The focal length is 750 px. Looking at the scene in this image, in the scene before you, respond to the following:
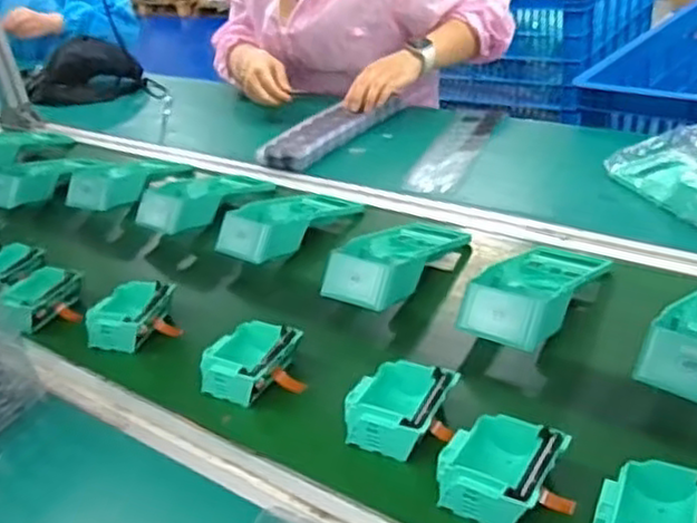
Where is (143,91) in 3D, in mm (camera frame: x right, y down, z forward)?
(-435, -359, 1601)

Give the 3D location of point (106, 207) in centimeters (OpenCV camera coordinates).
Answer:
(-33.7, -7.4, 105.0)

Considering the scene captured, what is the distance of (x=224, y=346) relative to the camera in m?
0.706

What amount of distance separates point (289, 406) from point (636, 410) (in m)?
0.293

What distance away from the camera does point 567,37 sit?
1845 mm

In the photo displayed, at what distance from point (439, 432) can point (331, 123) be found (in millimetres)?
702

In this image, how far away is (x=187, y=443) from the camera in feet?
2.035

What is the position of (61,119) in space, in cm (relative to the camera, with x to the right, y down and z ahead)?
(-60.2, -29.7, 158.6)

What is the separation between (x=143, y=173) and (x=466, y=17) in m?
0.597

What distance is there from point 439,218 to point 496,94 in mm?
1114

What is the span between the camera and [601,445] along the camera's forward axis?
57.1cm

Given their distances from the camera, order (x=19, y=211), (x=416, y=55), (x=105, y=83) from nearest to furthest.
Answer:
(x=19, y=211), (x=416, y=55), (x=105, y=83)

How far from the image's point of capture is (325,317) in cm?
79.9

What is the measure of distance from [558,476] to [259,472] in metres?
0.229

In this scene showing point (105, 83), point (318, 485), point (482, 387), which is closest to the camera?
point (318, 485)

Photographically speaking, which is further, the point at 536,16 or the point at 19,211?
the point at 536,16

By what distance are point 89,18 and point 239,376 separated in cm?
165.9

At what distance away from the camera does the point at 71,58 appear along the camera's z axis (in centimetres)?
162.7

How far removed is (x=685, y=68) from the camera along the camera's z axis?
1.543m

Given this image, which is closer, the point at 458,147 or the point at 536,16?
the point at 458,147

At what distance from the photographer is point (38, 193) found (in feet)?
3.706

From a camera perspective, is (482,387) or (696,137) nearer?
(482,387)

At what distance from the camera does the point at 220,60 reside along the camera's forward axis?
4.751 feet
